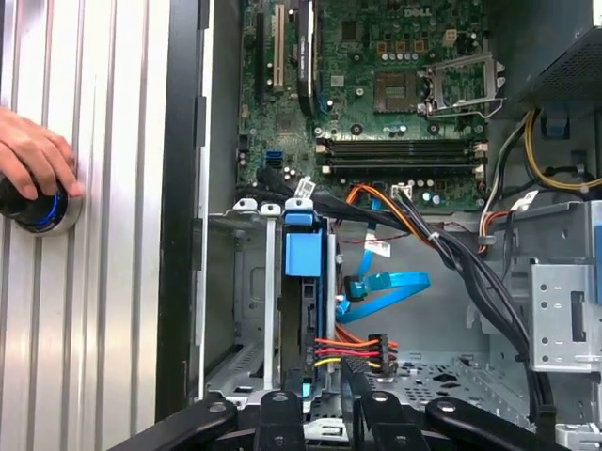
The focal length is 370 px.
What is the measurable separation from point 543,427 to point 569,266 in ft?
0.297

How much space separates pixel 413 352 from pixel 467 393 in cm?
8.6

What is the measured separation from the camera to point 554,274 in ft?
0.694

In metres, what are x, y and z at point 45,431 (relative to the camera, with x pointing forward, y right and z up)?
(0.405, -0.278, -0.222)

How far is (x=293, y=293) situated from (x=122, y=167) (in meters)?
0.288

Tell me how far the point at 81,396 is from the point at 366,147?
0.404m

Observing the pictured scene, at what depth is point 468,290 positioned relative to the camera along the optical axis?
0.264 metres

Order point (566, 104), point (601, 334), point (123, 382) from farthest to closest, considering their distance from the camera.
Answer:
point (123, 382), point (566, 104), point (601, 334)

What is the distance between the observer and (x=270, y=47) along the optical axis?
0.382 m

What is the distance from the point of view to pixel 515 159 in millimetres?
365

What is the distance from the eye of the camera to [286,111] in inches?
15.07

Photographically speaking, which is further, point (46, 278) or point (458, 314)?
point (46, 278)

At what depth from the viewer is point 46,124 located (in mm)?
428

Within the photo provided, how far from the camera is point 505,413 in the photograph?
0.240 m

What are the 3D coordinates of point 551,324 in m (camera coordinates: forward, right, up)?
(0.210, 0.144, -0.054)

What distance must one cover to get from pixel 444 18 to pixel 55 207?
1.465ft

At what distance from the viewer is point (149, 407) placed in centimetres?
39.7

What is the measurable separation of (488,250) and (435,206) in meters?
0.064

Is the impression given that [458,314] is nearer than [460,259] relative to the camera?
No

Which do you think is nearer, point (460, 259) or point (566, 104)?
point (460, 259)

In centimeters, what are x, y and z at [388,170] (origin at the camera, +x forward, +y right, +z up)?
(34.7, 8.3, 5.5)

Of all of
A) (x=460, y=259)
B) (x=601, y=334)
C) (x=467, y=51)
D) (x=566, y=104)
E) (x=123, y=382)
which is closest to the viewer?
(x=601, y=334)

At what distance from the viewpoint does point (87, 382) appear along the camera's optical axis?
40.4 cm
